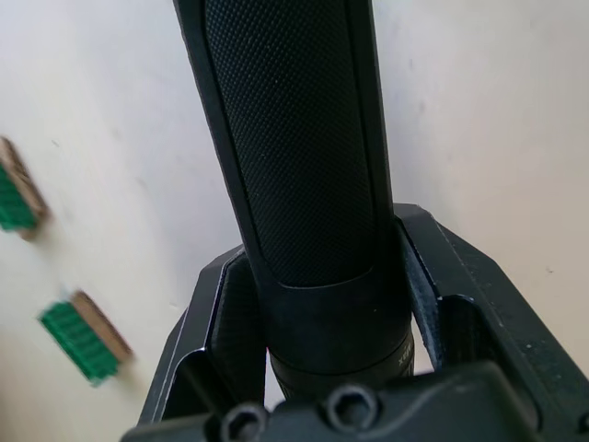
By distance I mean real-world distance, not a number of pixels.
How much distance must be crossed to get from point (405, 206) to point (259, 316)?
0.04m

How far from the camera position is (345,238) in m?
0.07

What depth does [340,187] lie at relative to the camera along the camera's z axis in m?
0.06

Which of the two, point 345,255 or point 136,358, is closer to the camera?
point 345,255

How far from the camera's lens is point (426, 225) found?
7.3 centimetres

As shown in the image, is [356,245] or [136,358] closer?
[356,245]

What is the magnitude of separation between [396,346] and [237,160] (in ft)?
0.17

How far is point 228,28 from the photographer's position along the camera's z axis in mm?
55

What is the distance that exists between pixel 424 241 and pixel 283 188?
29 mm

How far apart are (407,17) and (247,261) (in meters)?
0.09

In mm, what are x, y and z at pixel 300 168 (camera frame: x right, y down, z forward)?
(1, -8, 61)

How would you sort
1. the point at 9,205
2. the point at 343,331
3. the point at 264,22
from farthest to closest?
the point at 9,205
the point at 343,331
the point at 264,22

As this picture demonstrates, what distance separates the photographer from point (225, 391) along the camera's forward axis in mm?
65

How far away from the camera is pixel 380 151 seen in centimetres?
6.4

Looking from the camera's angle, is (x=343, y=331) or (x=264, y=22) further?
(x=343, y=331)

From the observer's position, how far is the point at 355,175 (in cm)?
6.3

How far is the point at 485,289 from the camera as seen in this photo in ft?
0.20

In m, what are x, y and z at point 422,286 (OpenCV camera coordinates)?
(0.023, 0.012, 0.064)

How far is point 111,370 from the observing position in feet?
0.64

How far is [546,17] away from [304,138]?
86mm

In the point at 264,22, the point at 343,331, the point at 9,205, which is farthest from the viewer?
the point at 9,205

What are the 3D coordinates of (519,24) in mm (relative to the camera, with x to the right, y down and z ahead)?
(62, -53, 98)
